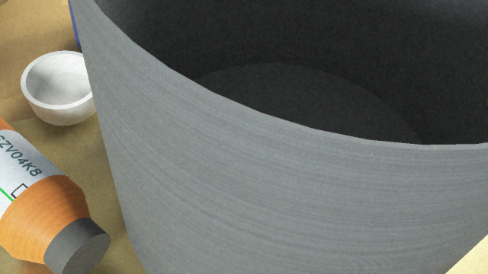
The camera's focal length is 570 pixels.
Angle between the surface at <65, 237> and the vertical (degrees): 80
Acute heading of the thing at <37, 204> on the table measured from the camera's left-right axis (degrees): 40
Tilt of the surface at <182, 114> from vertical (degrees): 1
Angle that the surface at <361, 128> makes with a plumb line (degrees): 90
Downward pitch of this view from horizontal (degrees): 53
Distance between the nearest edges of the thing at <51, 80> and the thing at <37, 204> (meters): 0.022
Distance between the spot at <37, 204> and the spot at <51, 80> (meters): 0.121
